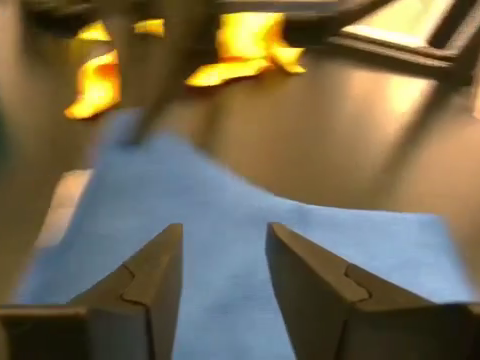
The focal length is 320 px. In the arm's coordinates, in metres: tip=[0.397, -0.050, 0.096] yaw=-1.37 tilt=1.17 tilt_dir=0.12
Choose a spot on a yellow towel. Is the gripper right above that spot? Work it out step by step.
Yellow towel: at (252, 48)
Going straight down, the gripper lands at: (183, 347)
Error right in the image ≈ 0.076 m
Error up in the image ≈ 0.364 m
Image right, in the arm's axes = (cos(yaw), sin(yaw)) = (cos(-1.37), sin(-1.37)) = (0.199, -0.980)
Image up, in the arm's axes = (-sin(yaw), cos(yaw)) = (0.980, 0.199)
Move = error right · image right + error up · image up = 0.076 · (0.199, -0.980) + 0.364 · (0.980, 0.199) = (0.372, -0.002) m
New position = tip + move = (0.397, -0.050) + (0.372, -0.002) = (0.769, -0.052) m
Length of the move = √(0.372² + (-0.002)²) = 0.372 m
Lined up (within 0.02 m)? 0.372 ≥ 0.02, so no
